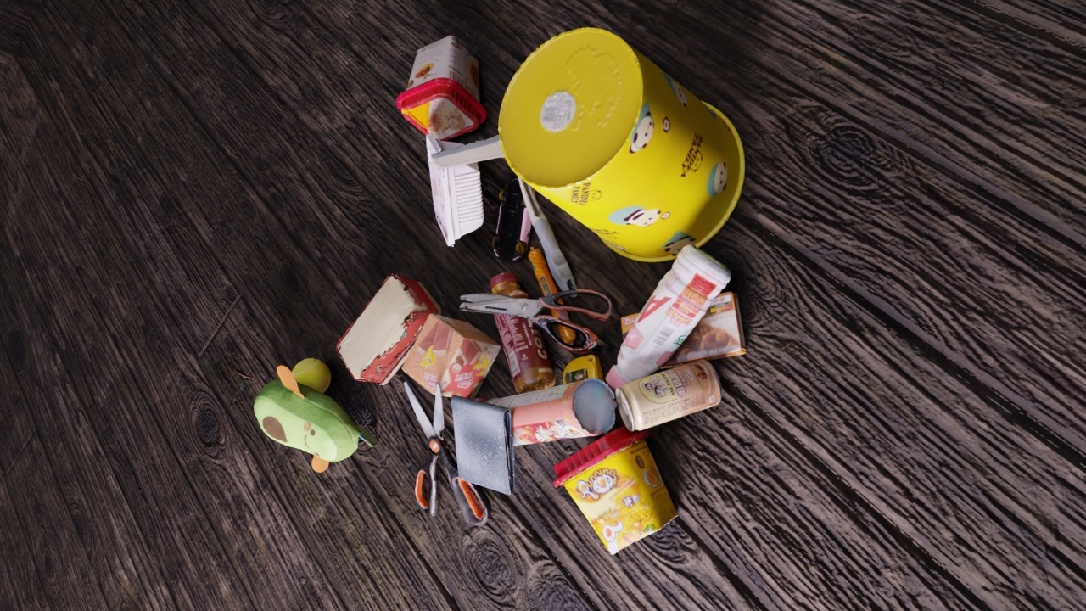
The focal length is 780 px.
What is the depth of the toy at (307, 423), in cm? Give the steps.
Edges: (277, 366), (340, 461)
Actual size ≈ 18.1 cm
Size in pixels = √((340 − 277)² + (461 − 366)²) = 114 px
Distance = focal length × actual size ÷ size in pixels = 780 × 18.1 ÷ 114 = 123.8 cm
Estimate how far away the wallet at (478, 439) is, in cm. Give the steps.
Edges: (452, 397), (510, 494)
Actual size ≈ 14.8 cm
Size in pixels = √((510 − 452)² + (494 − 397)²) = 113 px
Distance = focal length × actual size ÷ size in pixels = 780 × 14.8 ÷ 113 = 102.2 cm
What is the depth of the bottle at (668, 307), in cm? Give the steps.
Edges: (711, 257), (613, 388)
Actual size ≈ 20.0 cm
Size in pixels = √((711 − 613)² + (388 − 257)²) = 164 px
Distance = focal length × actual size ÷ size in pixels = 780 × 20.0 ÷ 164 = 95.1 cm
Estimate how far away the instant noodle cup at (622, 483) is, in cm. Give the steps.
Edges: (591, 442), (647, 536)
Actual size ≈ 13.3 cm
Size in pixels = √((647 − 591)² + (536 − 442)²) = 109 px
Distance = focal length × actual size ÷ size in pixels = 780 × 13.3 ÷ 109 = 95.2 cm
